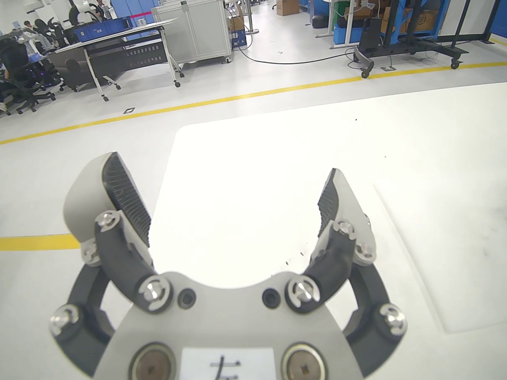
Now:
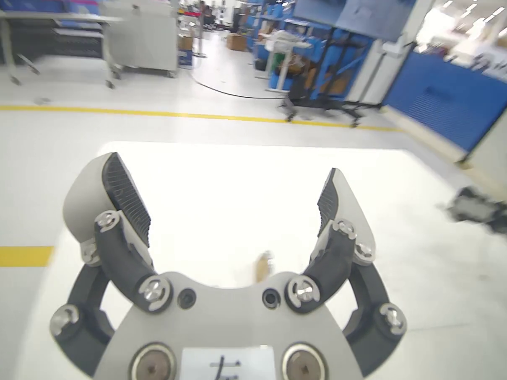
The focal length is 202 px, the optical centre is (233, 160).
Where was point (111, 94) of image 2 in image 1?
[179, 92]
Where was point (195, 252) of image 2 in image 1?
[274, 220]
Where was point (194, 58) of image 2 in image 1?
[247, 37]
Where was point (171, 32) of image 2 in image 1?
[220, 16]
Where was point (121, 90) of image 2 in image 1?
[186, 86]
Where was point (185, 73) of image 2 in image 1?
[240, 54]
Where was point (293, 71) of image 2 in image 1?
[361, 17]
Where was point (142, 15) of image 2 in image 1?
[191, 9]
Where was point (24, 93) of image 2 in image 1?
[114, 107]
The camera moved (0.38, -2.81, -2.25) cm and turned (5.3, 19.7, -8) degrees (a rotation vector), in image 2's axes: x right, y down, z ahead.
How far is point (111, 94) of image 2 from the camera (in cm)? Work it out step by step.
Same point in image 1: (179, 92)
Lens distortion: small
With the camera's turn undone = (179, 92) rotated by (-5.3, -19.7, 8) degrees = (108, 90)
Parallax in y = 90 − 94 = -4 px, too small to triangulate
Depth ≈ 217.7 cm
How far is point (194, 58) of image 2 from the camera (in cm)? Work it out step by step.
Same point in image 1: (247, 37)
Lens distortion: small
With the camera's turn undone = (247, 37) rotated by (-5.3, -19.7, 8) degrees = (193, 57)
Parallax in x = 193 − 194 = -1 px, too small to triangulate
Depth ≈ 378.0 cm
